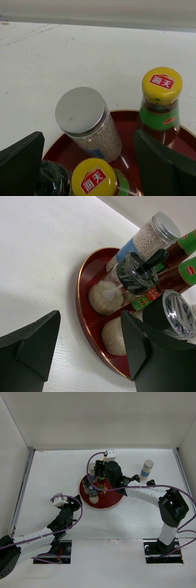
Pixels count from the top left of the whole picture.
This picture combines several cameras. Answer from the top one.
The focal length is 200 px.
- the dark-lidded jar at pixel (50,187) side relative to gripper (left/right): left
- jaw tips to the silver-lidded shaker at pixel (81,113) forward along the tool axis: 5.7 centimetres
